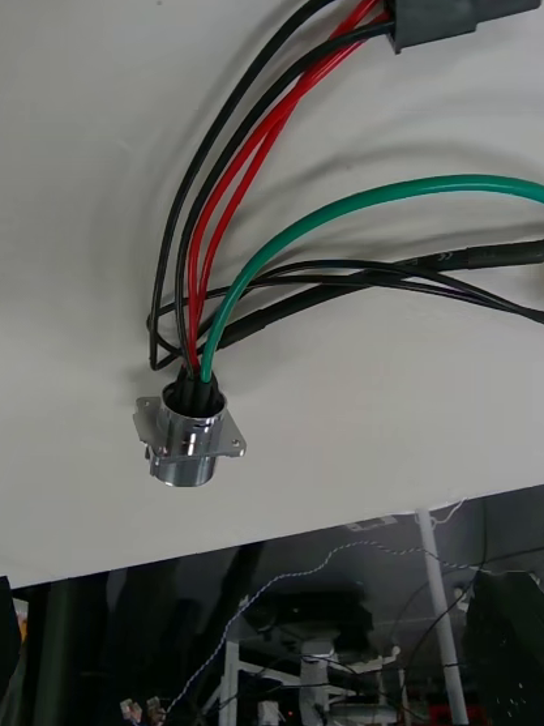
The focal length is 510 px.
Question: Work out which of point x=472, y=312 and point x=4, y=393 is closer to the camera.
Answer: Point x=472, y=312.

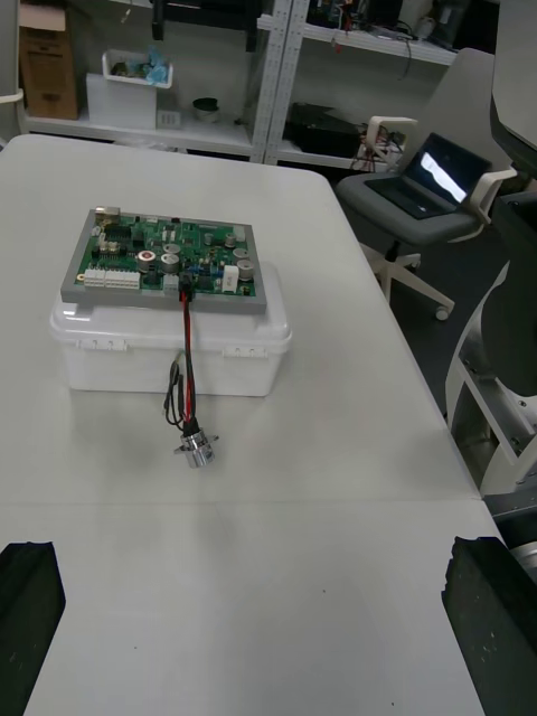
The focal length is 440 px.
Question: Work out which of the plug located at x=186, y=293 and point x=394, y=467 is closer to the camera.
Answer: The plug located at x=186, y=293.

